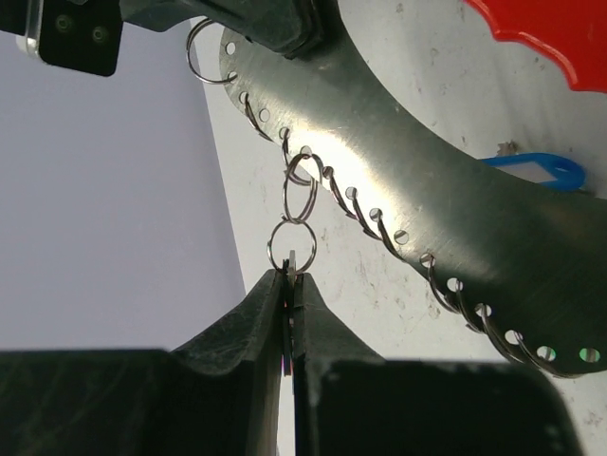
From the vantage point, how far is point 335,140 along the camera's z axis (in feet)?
0.413

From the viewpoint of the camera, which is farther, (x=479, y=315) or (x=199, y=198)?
(x=199, y=198)

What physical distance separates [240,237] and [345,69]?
539 mm

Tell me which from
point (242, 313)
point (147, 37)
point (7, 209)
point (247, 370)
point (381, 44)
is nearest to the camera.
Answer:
point (247, 370)

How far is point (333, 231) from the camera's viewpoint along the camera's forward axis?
334mm

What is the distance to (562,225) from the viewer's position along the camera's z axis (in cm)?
10.1

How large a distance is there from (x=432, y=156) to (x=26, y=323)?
64.4cm

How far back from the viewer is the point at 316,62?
0.123m

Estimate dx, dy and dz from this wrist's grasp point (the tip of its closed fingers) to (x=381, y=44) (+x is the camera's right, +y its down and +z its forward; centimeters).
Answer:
(4.9, -12.3, 8.4)

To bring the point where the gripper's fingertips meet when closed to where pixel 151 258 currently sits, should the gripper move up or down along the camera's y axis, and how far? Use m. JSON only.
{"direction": "down", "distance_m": 0.030}

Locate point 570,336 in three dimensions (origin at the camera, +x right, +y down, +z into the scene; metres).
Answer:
(0.068, 0.028, 0.103)

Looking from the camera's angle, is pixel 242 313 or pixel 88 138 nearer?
pixel 242 313

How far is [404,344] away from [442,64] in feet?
0.553

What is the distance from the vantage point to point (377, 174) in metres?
0.121

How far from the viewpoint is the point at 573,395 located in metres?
0.159

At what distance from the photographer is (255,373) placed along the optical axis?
0.222 ft

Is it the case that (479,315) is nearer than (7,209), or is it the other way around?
(479,315)

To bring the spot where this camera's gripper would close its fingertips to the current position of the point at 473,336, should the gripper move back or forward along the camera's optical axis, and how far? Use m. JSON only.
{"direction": "forward", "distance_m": 0.056}

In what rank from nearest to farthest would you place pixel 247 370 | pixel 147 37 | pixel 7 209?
pixel 247 370, pixel 7 209, pixel 147 37

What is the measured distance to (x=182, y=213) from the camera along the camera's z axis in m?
0.679

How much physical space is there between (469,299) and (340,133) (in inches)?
2.38

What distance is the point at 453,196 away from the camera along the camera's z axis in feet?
0.364

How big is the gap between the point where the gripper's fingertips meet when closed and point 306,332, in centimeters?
6.2

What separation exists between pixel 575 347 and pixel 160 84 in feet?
2.362

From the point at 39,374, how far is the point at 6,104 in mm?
726

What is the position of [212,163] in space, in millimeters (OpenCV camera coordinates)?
(-156, -110, 711)

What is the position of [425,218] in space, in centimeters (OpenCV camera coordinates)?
(3.5, -0.3, 11.6)
